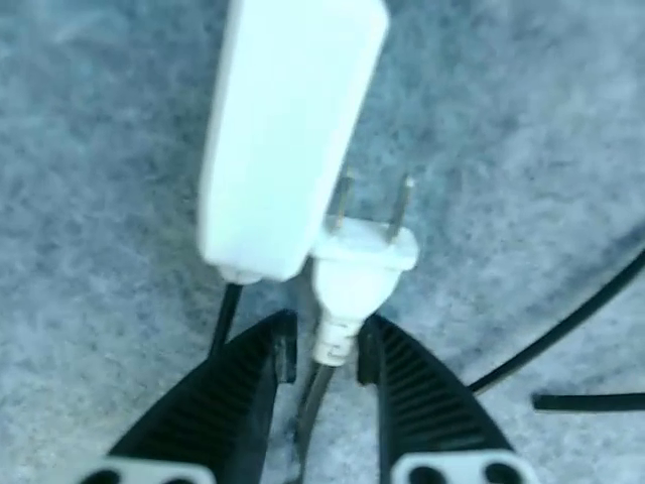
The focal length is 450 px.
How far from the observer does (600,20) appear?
79 mm

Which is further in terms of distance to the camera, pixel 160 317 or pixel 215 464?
pixel 160 317

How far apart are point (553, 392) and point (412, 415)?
56 millimetres

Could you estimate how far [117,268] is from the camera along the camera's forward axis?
106 mm

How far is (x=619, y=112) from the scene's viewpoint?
0.283 feet

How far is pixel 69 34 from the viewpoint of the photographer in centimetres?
8.3

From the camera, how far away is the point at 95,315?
0.11 meters

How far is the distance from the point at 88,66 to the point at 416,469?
0.09 metres

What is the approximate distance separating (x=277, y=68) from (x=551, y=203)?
0.210 feet

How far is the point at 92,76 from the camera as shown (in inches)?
3.38

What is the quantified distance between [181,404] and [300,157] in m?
0.05

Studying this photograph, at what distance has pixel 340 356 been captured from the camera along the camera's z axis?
0.11 meters

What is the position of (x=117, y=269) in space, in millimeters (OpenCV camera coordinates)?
(-50, 6, 106)

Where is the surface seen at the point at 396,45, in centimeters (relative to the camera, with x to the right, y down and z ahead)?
(1.1, -3.5, 8.2)

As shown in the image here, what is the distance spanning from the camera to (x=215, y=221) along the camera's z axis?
0.08 m

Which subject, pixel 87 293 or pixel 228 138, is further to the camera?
pixel 87 293

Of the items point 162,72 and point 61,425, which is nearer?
point 162,72
